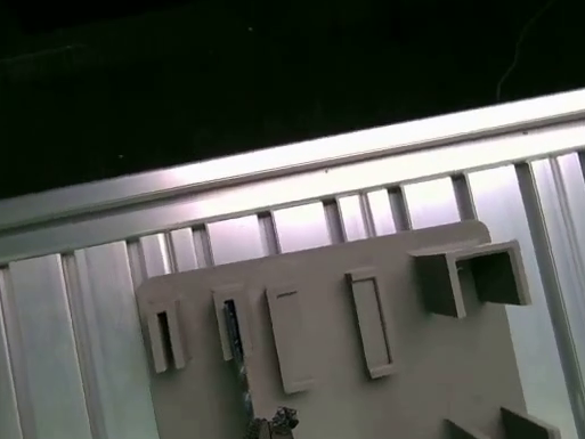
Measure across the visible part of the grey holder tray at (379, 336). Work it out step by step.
Actual size ≈ 20.8 cm
Edges: (159, 427), (516, 362)
Apparent size = √((516 − 159)² + (427 − 362)²) = 363 px
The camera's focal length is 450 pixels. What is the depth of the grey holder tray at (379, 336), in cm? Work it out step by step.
Depth = focal length × actual size / apparent size = 450 × 20.8 / 363 = 25.8 cm
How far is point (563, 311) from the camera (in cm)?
26.6
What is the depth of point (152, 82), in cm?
106.8
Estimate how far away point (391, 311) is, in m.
0.258
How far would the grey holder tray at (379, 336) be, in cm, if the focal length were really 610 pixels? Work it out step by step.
Depth = focal length × actual size / apparent size = 610 × 20.8 / 363 = 35.0 cm
